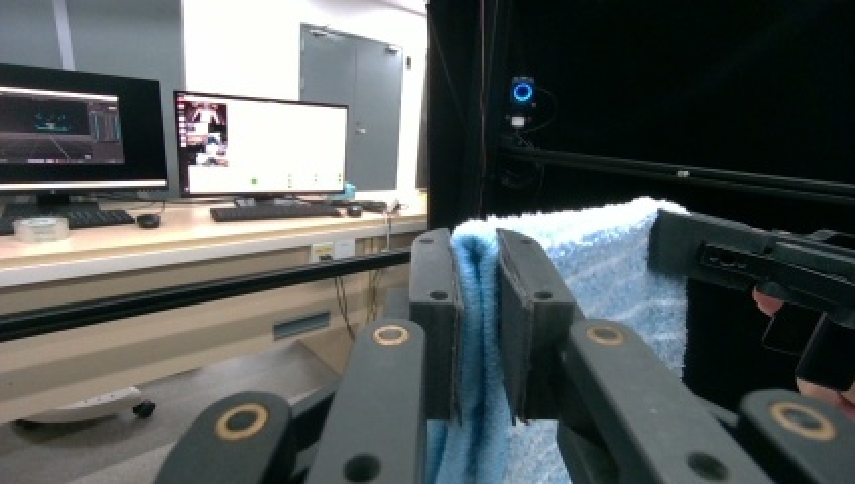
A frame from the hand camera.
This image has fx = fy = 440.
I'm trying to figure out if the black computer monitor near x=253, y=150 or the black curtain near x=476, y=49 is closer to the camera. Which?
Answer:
black curtain
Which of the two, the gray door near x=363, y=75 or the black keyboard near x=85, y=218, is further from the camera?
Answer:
gray door
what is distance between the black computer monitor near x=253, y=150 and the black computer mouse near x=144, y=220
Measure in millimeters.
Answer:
461
